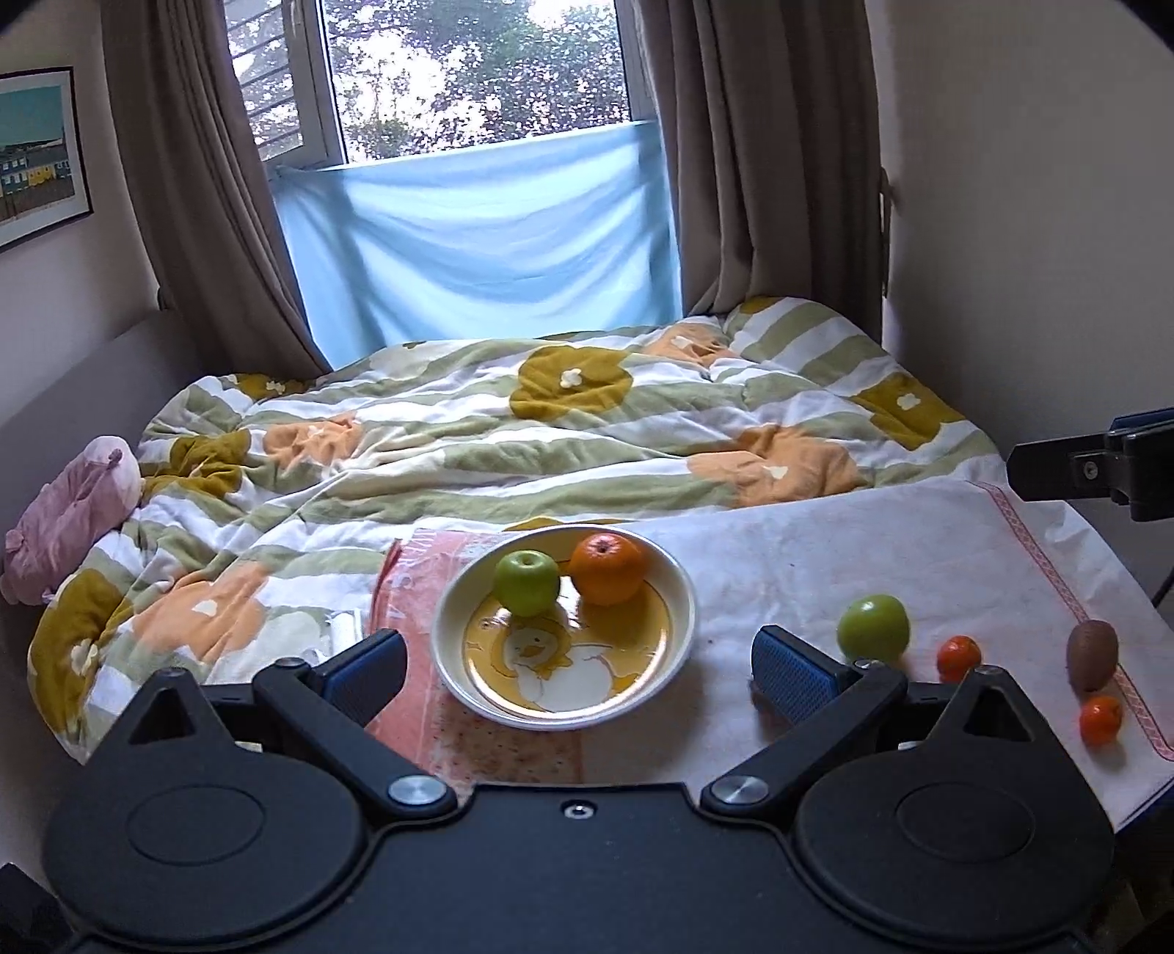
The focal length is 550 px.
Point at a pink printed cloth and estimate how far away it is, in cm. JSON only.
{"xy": [412, 588], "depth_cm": 48.2}
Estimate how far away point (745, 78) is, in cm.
95.8
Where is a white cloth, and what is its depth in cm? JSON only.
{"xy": [881, 544], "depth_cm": 45.2}
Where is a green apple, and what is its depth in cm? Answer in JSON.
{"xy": [527, 582], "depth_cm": 40.7}
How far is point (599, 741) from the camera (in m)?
0.34
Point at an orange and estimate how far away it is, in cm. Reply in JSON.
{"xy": [610, 567], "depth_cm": 41.5}
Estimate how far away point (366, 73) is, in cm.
113.0
